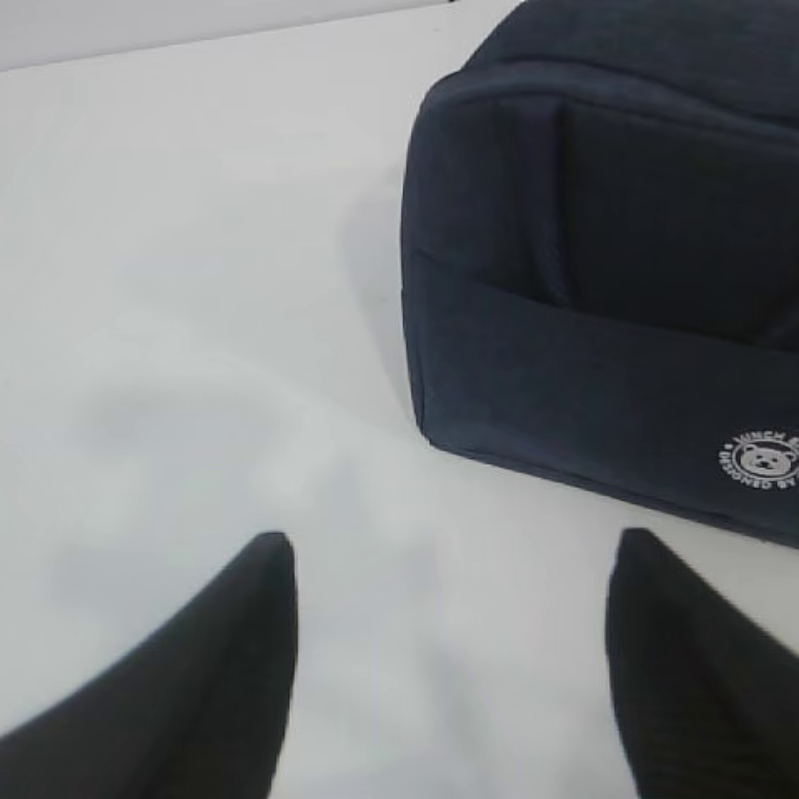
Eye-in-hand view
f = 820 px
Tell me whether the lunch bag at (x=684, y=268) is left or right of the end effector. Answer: Right.
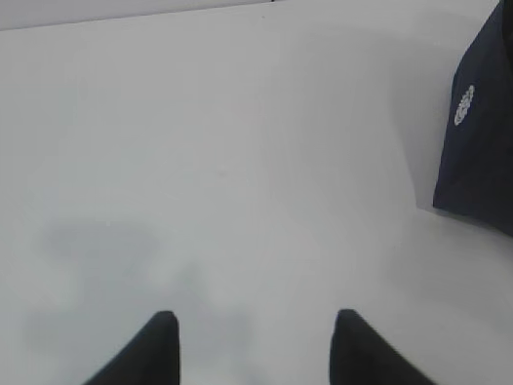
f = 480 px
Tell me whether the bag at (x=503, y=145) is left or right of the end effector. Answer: Right.
